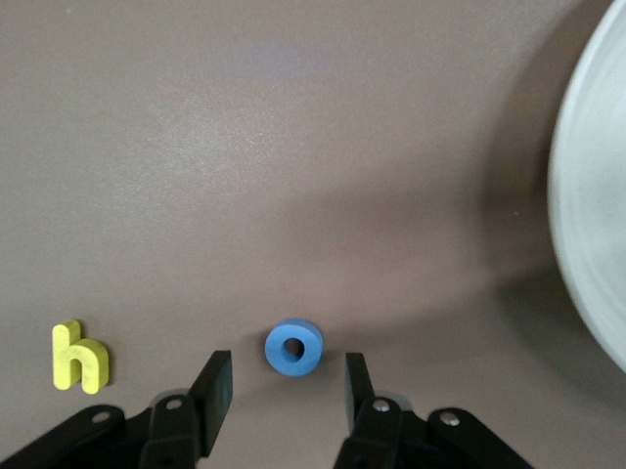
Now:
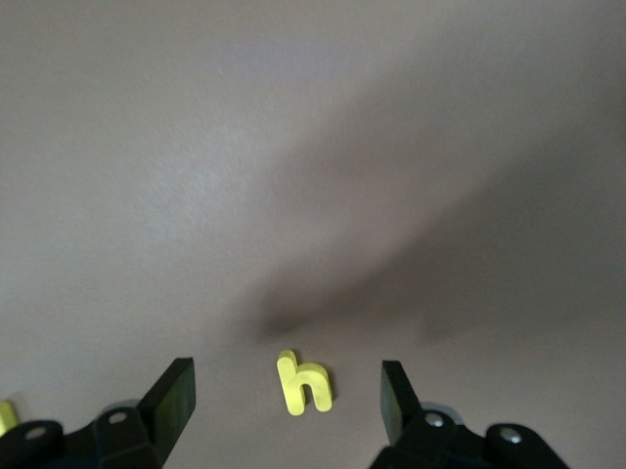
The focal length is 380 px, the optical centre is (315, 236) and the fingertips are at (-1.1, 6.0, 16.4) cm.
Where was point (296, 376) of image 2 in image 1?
[69, 349]
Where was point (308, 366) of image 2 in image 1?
[87, 342]
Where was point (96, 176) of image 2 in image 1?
out of view
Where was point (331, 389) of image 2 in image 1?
[106, 372]
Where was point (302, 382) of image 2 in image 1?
[74, 356]
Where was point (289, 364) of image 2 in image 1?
[64, 334]
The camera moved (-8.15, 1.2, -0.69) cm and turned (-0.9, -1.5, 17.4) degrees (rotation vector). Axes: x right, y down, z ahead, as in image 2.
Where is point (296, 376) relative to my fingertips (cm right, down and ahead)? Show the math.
Match in image 1: (69, 349)
Lens distortion: small
Corrected for the turn = (69, 349) rotated by (0.9, 1.5, -17.4) degrees = (127, 406)
Parallax in x = 127 − 296 = -169 px
Pixels from centre = 127 − 315 = -188 px
Depth = (focal length × move right − pixels from centre × move ahead) / parallax = (380 × (-8.15) − (-188) × (-0.69)) / (-169) = (-3097 − 129.72) / (-169) = -3226.72 / (-169) = 19.1 cm
Right of the camera = (x − centre x) × depth / focal length = (296 − 315) × 19.1 / 380 = -1.0 cm
Down from the camera = (y − centre y) × depth / focal length = (376 − 236) × 19.1 / 380 = 7.0 cm
From the fingertips = (right, down, depth) − fingertips = (-1.0, 7.0, 19.1) − (-1.1, 6.0, 16.4) = (0.1, 1.0, 2.7) cm
Is that point where the fingertips would close? no
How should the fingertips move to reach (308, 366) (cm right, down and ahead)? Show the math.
Match in image 1: (87, 342)
Lens distortion: small
Corrected for the turn = (87, 342) rotated by (0.9, 1.5, -17.4) degrees = (142, 395)
Parallax in x = 142 − 308 = -166 px
Pixels from centre = 142 − 315 = -173 px
Depth = (focal length × move right − pixels from centre × move ahead) / parallax = (380 × (-8.15) − (-173) × (-0.69)) / (-166) = (-3097 − 119.37) / (-166) = -3216.37 / (-166) = 19.4 cm
Right of the camera = (x − centre x) × depth / focal length = (308 − 315) × 19.4 / 380 = -0.4 cm
Down from the camera = (y − centre y) × depth / focal length = (366 − 236) × 19.4 / 380 = 6.6 cm
From the fingertips = (right, down, depth) − fingertips = (-0.4, 6.6, 19.4) − (-1.1, 6.0, 16.4) = (0.7, 0.6, 3.0) cm
Is that point where the fingertips would close? no
